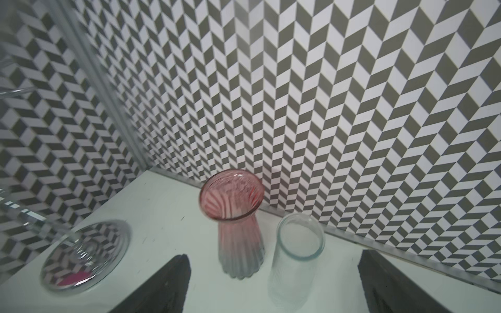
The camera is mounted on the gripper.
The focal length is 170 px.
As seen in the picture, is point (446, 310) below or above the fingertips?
below
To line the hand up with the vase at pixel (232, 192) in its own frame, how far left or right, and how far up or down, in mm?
44 left and 84 down
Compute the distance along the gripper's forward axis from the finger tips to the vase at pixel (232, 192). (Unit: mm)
173
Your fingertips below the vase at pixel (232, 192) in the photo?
yes
